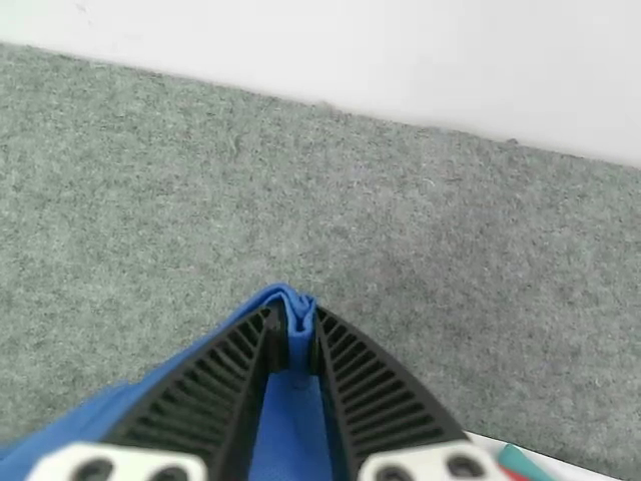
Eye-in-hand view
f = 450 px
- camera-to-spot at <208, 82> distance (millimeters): 327
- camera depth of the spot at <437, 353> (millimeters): 273
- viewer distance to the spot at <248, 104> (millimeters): 322
